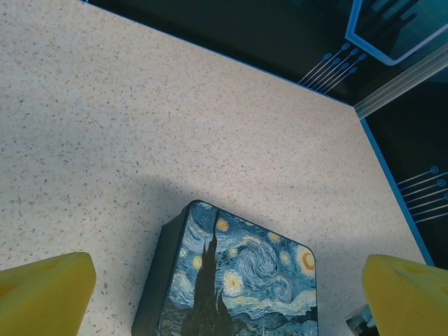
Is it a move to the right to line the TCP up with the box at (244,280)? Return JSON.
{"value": true}

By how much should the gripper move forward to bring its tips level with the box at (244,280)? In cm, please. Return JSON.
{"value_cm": 11.5}

